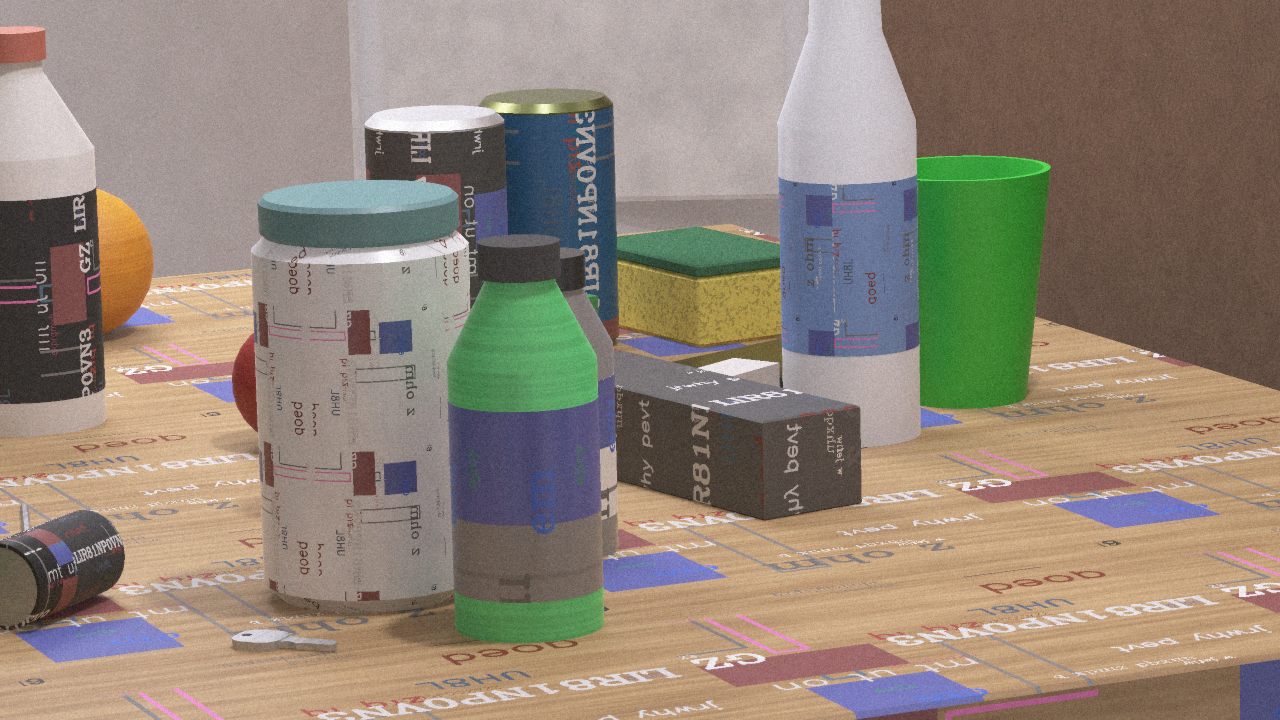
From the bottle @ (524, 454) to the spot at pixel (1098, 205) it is 0.82 meters.
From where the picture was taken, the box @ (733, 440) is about 1.92 meters away.
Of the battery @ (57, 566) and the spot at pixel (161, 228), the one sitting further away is the spot at pixel (161, 228).
